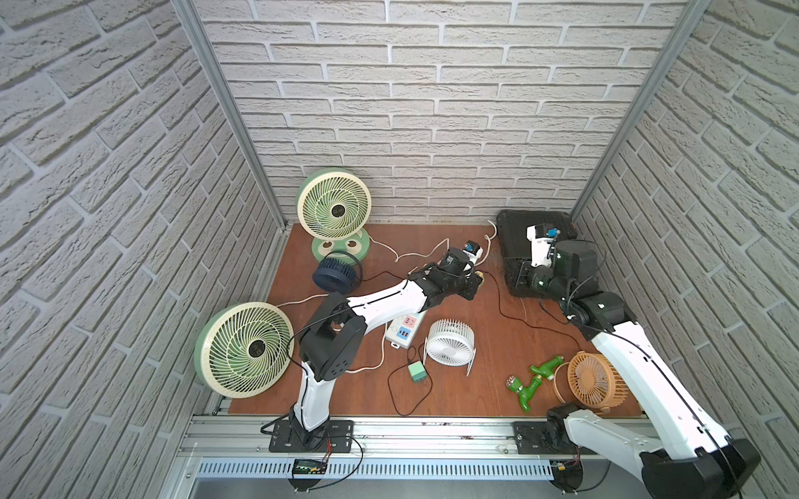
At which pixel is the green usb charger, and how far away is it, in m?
(417, 367), 0.850 m
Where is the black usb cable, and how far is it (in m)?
(408, 365), 0.849 m
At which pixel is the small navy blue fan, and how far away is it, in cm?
(331, 275), 92.0 cm
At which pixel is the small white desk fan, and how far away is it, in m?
(450, 342), 0.787 m
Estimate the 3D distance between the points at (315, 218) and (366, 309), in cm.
48.7
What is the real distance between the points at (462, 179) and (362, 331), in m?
0.775
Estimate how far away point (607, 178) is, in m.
1.046
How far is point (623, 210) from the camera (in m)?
0.954
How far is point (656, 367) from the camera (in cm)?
44.2
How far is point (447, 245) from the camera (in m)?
0.972
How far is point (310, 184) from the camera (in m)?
0.871
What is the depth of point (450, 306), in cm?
99.7
